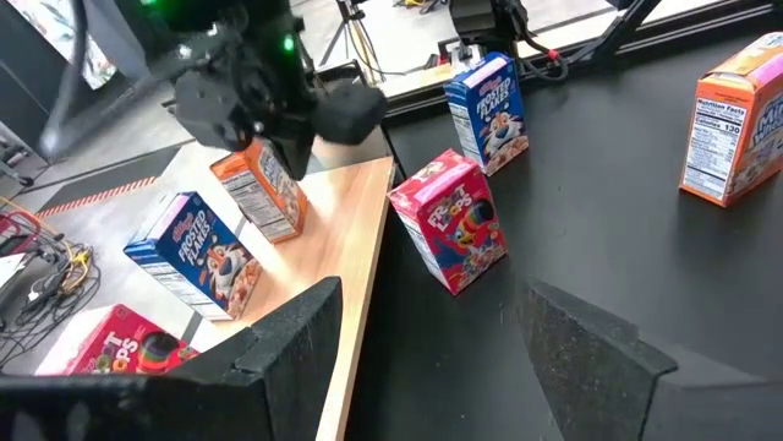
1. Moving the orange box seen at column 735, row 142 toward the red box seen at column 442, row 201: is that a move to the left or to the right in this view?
left
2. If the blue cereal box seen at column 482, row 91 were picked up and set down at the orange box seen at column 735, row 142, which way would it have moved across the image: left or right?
right
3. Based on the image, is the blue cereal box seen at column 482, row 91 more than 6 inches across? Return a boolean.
False
